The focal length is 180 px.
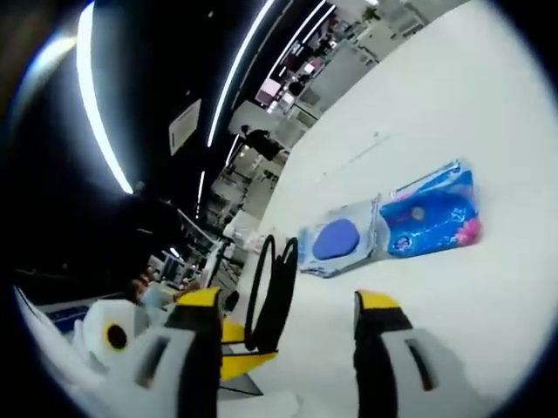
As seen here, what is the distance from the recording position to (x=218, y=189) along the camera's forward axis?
5430 mm

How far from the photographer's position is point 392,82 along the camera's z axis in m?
0.390

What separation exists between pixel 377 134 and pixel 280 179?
0.724 m

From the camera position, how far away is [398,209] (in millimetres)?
196

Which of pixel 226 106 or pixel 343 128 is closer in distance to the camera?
pixel 343 128

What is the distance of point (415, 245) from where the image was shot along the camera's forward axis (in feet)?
0.581

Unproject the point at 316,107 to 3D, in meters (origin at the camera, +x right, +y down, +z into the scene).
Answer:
(0.410, -1.437, 2.195)

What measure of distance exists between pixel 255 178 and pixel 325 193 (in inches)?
197.13

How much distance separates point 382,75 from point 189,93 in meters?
3.365

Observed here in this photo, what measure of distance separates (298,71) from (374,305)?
11.786 ft

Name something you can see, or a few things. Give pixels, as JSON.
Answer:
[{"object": "cable", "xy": [274, 292]}, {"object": "white table", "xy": [472, 104]}]

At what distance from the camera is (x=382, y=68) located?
19.76 inches

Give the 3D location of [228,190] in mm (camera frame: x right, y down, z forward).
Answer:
(-1818, -682, 5493)

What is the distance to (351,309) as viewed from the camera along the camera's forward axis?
0.718ft

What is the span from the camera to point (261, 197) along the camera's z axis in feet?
17.464

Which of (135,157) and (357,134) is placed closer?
(357,134)

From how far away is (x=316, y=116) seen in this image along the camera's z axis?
3.475 metres

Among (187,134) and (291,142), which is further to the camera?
(187,134)
